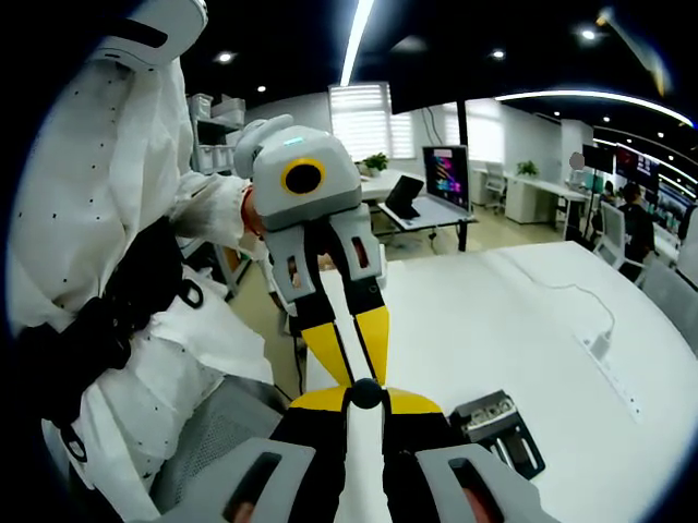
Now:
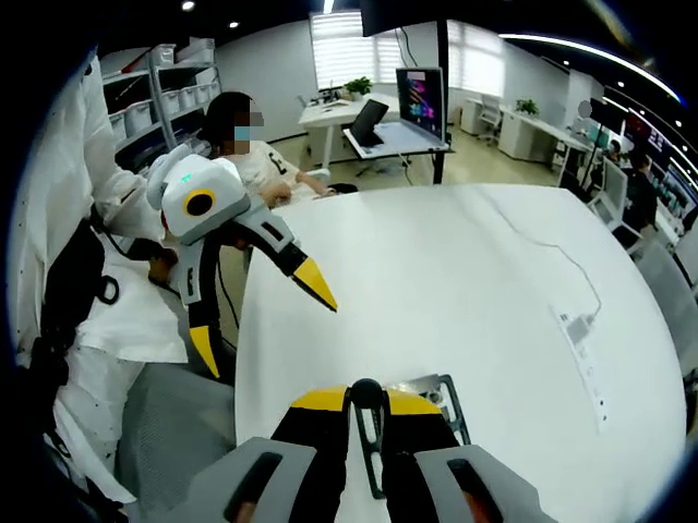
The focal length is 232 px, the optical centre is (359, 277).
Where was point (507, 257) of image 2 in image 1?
[532, 302]
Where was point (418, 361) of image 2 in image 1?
[478, 386]
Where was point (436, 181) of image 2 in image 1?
[461, 249]
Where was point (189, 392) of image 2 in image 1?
[258, 423]
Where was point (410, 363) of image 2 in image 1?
[472, 388]
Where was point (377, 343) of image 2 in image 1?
[443, 376]
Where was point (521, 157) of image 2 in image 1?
[527, 220]
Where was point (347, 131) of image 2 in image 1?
[382, 205]
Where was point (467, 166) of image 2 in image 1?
[477, 237]
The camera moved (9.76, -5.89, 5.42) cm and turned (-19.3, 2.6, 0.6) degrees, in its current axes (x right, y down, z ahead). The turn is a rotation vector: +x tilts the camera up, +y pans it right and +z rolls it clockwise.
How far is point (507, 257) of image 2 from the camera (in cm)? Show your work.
In image 1: (532, 302)
Lens distortion: too large to triangulate
Depth by eye ≈ 42.3 cm
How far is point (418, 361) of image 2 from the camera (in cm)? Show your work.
In image 1: (478, 386)
Lens distortion: too large to triangulate
Depth by eye ≈ 31.1 cm
